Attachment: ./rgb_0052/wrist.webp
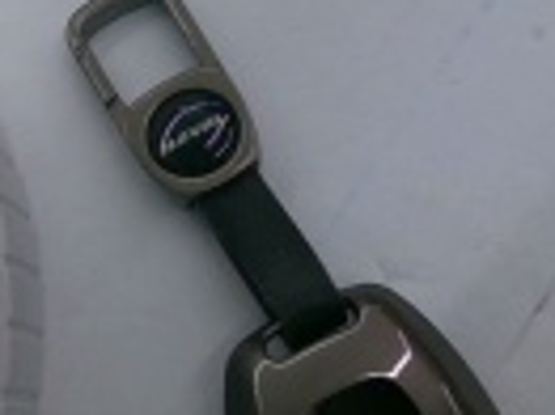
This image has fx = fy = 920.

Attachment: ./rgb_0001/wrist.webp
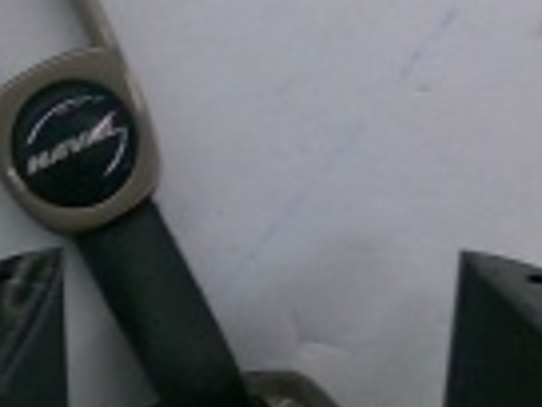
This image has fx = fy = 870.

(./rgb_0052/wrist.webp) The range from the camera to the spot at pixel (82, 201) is 6.3in.
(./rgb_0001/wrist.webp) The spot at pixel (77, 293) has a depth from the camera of 4.4in.
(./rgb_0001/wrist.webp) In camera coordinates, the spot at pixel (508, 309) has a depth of 3.3in.
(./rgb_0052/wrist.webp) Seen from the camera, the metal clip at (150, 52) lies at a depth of 6.5in.
